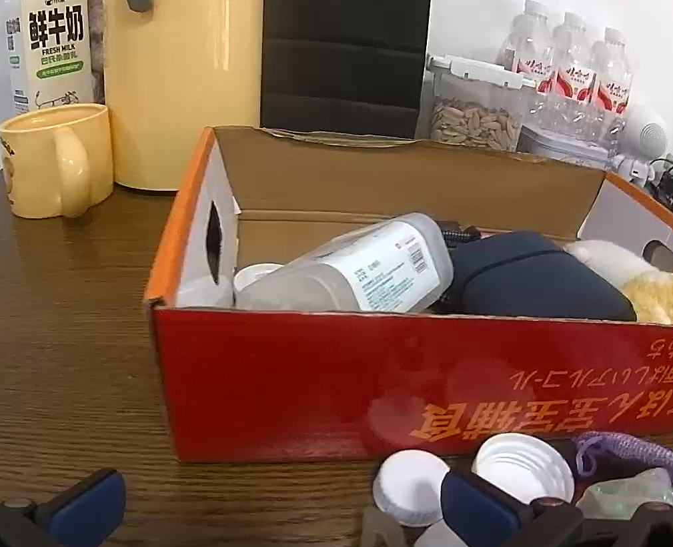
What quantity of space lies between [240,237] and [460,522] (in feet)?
0.838

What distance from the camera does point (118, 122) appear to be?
15.01 inches

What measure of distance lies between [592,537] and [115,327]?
0.763 feet

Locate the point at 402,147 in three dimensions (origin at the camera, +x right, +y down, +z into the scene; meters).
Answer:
(0.049, -0.092, 0.354)

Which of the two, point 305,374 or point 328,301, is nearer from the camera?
point 305,374

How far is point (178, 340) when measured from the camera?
138 mm

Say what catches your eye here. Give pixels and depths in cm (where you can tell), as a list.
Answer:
- red box (455, 391): 16.3 cm
- plush toy (648, 291): 22.4 cm
- dark case (535, 285): 21.6 cm
- clear bottle (355, 278)

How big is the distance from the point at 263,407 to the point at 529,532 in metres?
0.098

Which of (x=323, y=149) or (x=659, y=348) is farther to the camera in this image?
(x=323, y=149)

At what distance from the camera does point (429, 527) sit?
0.501 feet

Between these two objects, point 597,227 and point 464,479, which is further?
point 597,227

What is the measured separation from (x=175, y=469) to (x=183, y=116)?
0.297 metres

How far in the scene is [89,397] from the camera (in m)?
0.194

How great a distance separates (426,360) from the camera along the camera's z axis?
15.4 centimetres

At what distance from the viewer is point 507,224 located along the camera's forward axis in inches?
15.67

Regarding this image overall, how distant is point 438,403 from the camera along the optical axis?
0.542 ft

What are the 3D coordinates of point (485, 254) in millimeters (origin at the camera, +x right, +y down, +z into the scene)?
(80, -12, 259)

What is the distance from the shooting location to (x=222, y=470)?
0.558 ft
